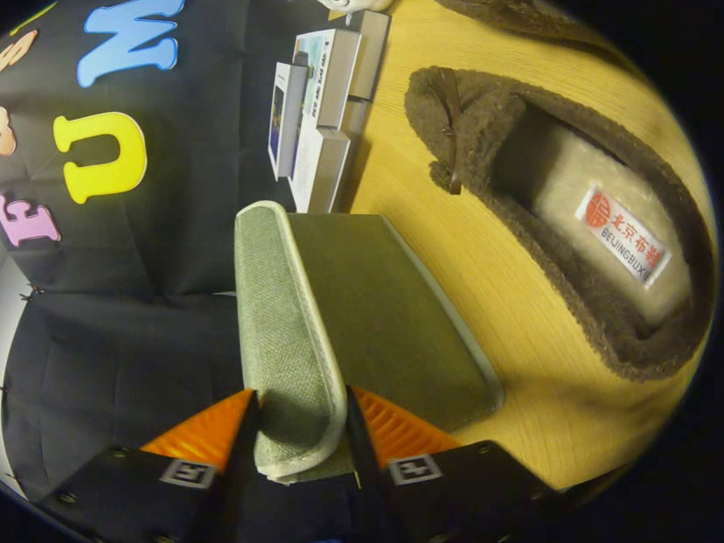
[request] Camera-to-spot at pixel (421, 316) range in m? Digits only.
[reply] 0.218
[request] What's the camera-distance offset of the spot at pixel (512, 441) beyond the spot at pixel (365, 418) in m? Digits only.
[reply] 0.054
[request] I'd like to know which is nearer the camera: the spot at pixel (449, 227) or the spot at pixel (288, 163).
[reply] spot at pixel (449, 227)
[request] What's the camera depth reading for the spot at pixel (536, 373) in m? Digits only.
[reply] 0.159
